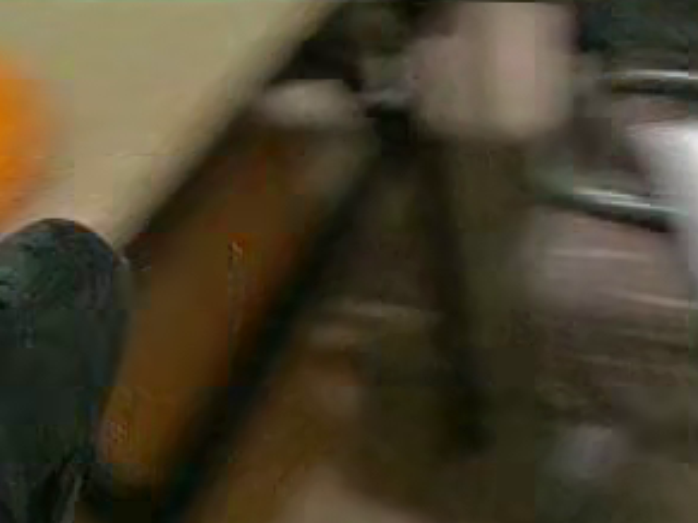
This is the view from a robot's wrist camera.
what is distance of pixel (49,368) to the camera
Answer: Roughly 0.084 meters from the viewpoint.
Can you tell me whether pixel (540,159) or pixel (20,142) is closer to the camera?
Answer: That's pixel (20,142).
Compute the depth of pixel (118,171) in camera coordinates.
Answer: The camera is 0.372 meters from pixel (118,171).
